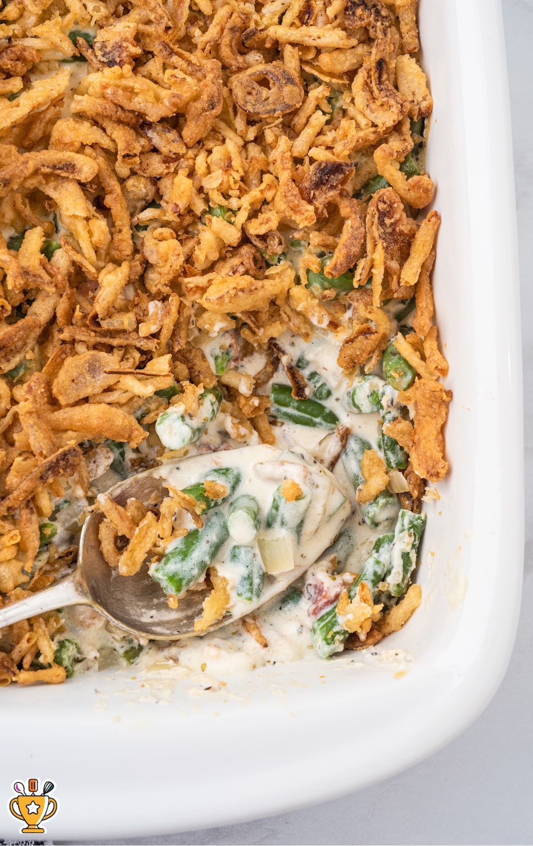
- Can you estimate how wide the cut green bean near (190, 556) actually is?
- 0.012 metres, roughly.
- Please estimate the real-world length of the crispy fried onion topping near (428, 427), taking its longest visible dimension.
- Roughly 0.030 metres.
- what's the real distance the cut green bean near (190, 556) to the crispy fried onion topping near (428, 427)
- The distance is about 0.081 metres.
